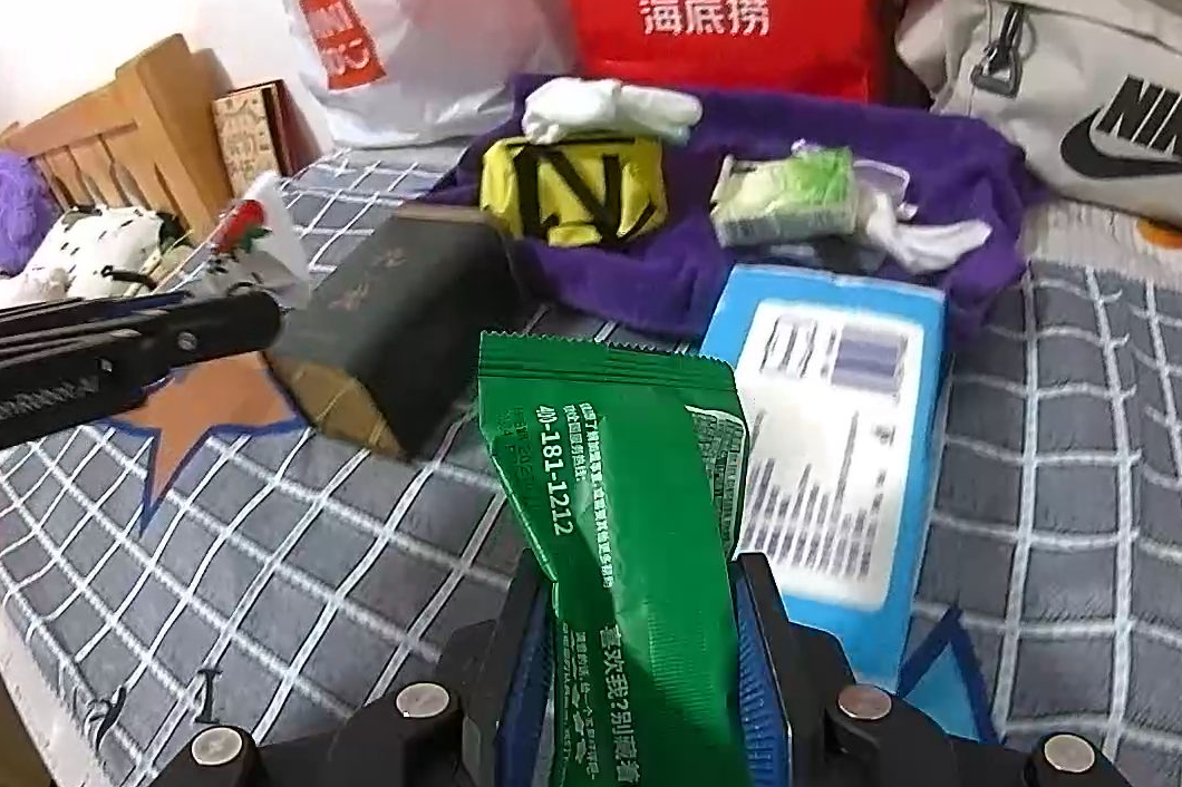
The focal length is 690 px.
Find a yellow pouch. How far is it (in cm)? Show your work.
Pixel: (589, 188)
Edges: (480, 193), (663, 188)
Size in pixels = √((663 - 480)² + (193 - 188)²) = 183 px
Physical size ≈ 10.6 cm
Distance from the camera = focal length × physical size / size in pixels = 690 × 10.6 / 183 = 40.0 cm
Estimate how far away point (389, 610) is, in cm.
25.7
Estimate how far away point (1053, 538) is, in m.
0.228
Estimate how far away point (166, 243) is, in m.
1.040
